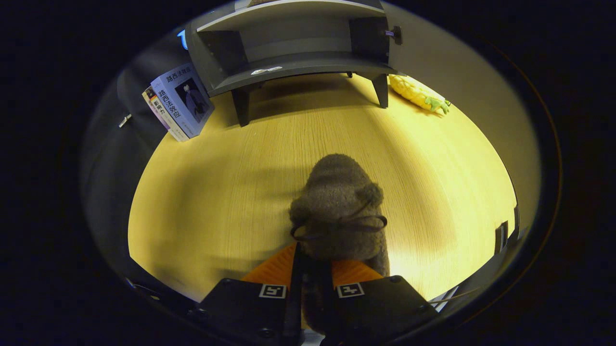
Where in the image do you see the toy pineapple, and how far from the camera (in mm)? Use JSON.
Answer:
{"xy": [418, 93], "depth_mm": 248}

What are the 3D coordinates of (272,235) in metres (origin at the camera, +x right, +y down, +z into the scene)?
(-0.050, 0.082, 0.183)

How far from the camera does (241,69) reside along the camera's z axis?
9.49 inches

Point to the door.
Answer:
(370,36)

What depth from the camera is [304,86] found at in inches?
15.04

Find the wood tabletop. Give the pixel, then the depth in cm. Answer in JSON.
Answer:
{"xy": [202, 202], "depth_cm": 21.5}

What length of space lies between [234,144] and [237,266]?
24.7cm

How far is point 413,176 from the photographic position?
8.05 inches

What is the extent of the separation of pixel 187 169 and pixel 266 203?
0.728 ft

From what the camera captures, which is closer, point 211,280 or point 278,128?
point 211,280

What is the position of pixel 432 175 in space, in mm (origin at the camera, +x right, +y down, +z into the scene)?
(195, -8, 200)

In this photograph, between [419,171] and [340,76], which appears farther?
[340,76]

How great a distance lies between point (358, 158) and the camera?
231 millimetres

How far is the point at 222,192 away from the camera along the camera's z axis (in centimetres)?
22.2

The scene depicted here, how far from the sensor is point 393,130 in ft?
0.844

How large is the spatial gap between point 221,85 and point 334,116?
0.765 feet

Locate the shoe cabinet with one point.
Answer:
(293, 52)

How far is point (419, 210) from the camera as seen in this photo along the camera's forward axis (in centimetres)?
17.5

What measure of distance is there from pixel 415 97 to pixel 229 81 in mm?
409

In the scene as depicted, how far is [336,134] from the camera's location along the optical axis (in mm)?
261

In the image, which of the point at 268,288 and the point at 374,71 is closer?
the point at 268,288
